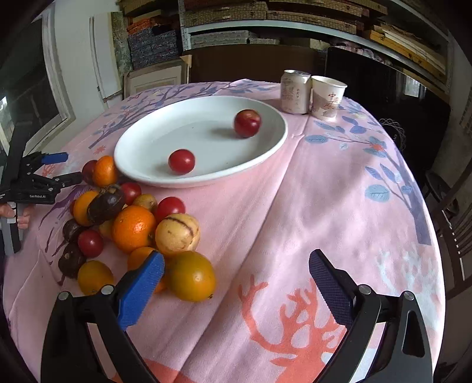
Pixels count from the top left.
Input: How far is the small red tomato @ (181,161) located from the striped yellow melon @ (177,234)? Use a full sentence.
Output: The real-world distance between the small red tomato and the striped yellow melon is approximately 99 mm.
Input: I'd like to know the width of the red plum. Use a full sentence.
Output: The physical width of the red plum comes out to 39 mm.
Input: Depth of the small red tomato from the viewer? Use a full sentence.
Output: The distance from the camera to the small red tomato is 195 mm.
